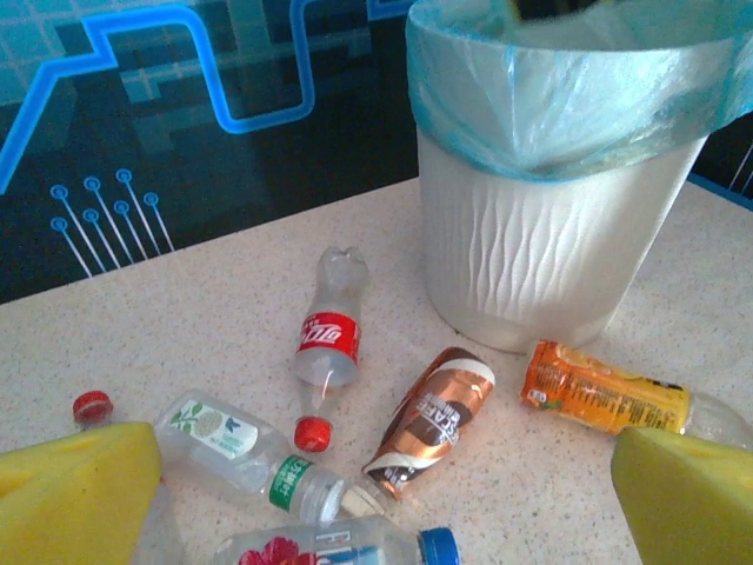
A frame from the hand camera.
Q1. If the photo were a map with north at the top, would the red label at pixel [327, 337] be south of the blue cap at pixel [440, 547]?
A1. No.

Q2. Turned upside down, would this picture show the red label at pixel [327, 337] on the gripper's right?
A2. Yes.

Q3. If a printer prints this photo starting from its top edge, which of the blue cap at pixel [440, 547] or the red label at pixel [327, 337] gets printed first?
A3. The red label.

Q4. Suppose a hand presses on the camera-view left side of the red label at pixel [327, 337] and shoves it sideways; will the red label at pixel [327, 337] go away from the gripper or toward the gripper?
A4. Toward the gripper.

